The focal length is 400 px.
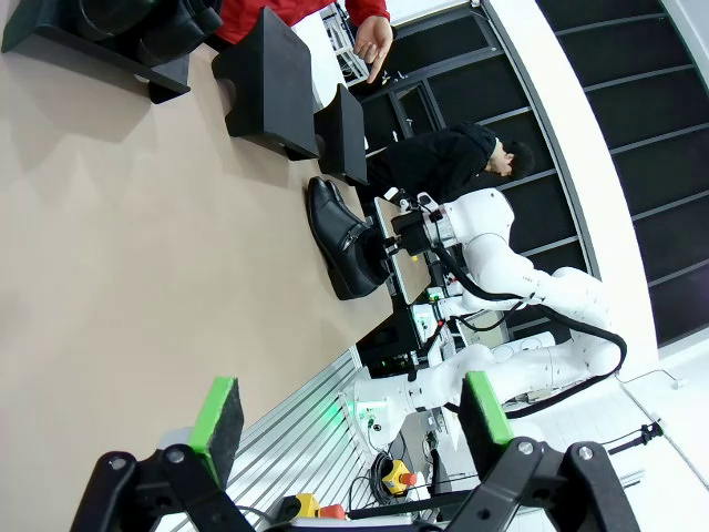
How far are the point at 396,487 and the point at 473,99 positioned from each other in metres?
4.426

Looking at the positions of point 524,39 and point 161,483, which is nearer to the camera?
point 161,483

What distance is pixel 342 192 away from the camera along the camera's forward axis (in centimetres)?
110.4

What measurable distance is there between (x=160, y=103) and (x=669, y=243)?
4.754 meters

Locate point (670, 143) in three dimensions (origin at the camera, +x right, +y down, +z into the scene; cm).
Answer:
(351.1, -142.4, 329.6)

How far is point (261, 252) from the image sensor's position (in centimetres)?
59.4

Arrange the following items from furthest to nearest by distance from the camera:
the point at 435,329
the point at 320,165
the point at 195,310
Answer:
the point at 435,329 > the point at 320,165 > the point at 195,310

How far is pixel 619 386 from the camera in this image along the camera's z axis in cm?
358.4

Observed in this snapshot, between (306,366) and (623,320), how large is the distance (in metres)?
4.260

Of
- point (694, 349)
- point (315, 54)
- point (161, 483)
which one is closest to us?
point (161, 483)

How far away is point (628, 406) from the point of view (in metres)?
3.195

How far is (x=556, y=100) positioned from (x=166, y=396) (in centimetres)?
464.0

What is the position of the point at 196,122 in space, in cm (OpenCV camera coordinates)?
(-22.2, -21.1, 51.1)

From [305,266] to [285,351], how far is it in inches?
8.14

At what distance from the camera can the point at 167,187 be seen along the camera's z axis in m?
0.421

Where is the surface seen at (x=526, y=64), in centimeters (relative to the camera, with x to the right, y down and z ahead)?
(195.3, -234.1, 383.6)

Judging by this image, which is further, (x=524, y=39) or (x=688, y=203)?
(x=524, y=39)

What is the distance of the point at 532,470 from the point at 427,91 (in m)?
5.003

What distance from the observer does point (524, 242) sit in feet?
13.698

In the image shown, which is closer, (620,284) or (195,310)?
(195,310)

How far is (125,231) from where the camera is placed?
343 mm

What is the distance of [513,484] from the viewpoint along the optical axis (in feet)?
0.331

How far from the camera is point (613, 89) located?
11.446 feet
